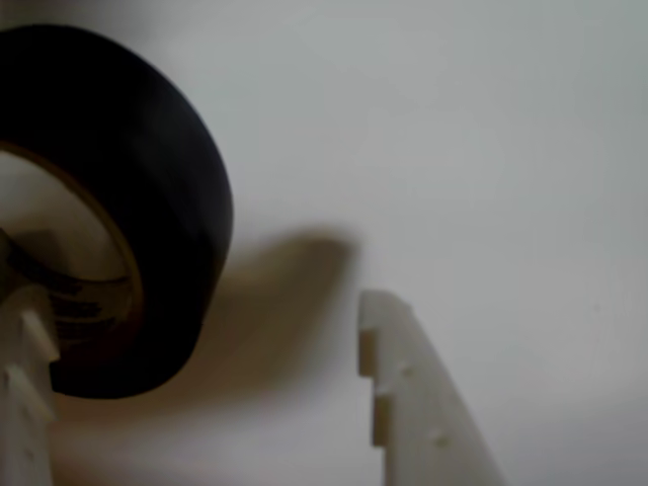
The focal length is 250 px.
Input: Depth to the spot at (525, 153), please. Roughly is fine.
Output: 10 cm
